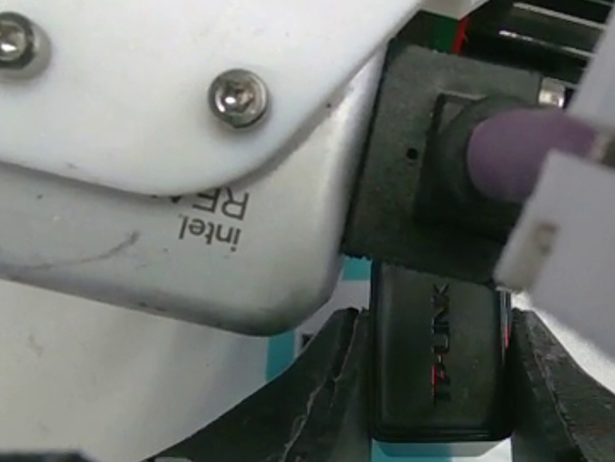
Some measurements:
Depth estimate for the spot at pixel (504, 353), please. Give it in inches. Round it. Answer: 5 in.
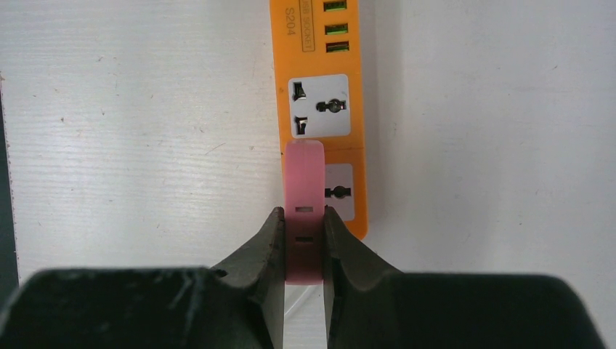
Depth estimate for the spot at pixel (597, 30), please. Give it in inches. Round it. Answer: 8 in.
